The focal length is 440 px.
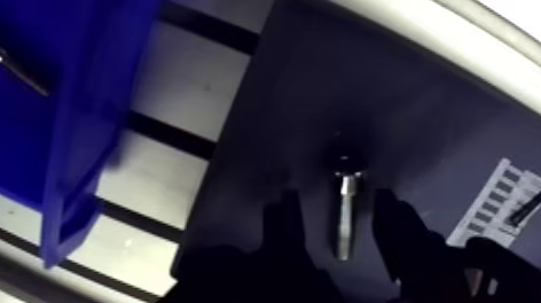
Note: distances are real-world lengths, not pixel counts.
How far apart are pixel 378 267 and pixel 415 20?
0.115m

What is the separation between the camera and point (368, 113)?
0.556 feet

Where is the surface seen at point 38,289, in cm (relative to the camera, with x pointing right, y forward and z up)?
(-13.8, 22.6, -8.2)

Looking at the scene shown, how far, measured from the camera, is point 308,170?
0.183 metres

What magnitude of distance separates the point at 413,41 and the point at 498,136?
0.185 ft

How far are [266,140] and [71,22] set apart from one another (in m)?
0.095

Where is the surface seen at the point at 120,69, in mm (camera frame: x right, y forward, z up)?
(-52, 147, 29)

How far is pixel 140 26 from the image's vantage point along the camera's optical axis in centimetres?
15.0

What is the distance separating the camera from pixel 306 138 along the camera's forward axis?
6.93 inches

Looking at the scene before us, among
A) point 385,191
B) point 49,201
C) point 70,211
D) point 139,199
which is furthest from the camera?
point 139,199

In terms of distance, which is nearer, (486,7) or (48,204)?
(48,204)

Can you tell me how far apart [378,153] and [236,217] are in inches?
2.66

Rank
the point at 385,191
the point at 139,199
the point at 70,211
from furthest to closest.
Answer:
the point at 139,199 > the point at 385,191 > the point at 70,211

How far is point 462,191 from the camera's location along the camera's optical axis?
0.183 m

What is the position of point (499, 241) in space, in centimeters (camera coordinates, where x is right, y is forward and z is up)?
(11.3, 19.3, -4.4)

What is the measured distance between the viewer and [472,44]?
6.37 inches

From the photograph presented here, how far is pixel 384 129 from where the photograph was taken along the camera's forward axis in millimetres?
172

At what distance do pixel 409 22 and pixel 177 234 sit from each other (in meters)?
0.146

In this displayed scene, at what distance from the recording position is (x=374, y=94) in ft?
0.544

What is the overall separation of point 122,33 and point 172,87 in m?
0.048

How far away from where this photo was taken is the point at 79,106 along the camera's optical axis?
4.37 inches

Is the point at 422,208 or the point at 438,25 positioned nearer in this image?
the point at 438,25

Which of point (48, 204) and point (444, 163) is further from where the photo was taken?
point (444, 163)
